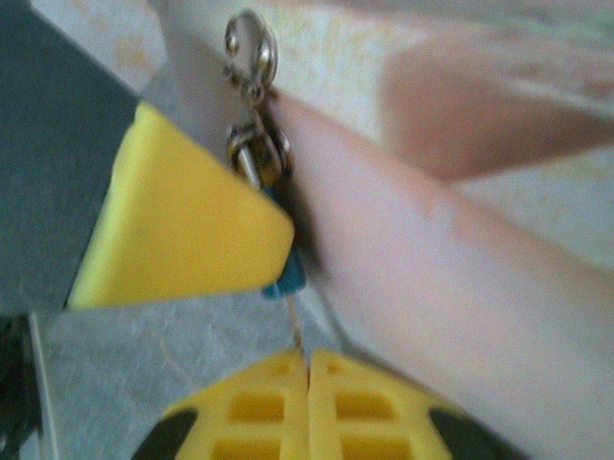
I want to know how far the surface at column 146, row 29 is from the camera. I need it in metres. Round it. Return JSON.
{"value_m": 0.60}
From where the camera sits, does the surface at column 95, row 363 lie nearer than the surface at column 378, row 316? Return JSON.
{"value": false}
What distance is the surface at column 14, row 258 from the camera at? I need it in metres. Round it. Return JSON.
{"value_m": 0.06}
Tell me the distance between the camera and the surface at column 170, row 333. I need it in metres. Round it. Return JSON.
{"value_m": 0.29}
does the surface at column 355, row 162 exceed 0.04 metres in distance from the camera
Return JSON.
{"value": true}
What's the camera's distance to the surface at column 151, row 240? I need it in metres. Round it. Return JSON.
{"value_m": 0.06}
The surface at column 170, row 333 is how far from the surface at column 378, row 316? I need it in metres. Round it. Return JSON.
{"value_m": 0.26}
